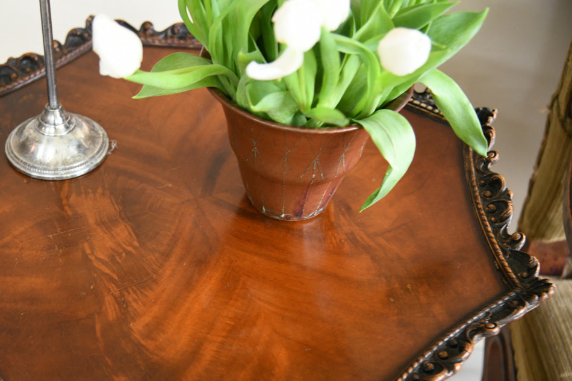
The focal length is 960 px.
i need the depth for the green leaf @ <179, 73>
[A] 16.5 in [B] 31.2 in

[B]

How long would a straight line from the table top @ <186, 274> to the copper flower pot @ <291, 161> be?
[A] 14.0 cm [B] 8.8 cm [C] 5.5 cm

[A]

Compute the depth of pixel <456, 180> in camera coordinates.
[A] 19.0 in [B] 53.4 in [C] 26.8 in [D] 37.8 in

[D]

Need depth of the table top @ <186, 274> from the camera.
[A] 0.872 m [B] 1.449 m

[A]

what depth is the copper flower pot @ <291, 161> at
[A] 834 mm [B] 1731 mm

[A]

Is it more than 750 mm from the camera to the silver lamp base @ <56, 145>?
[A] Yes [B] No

[A]

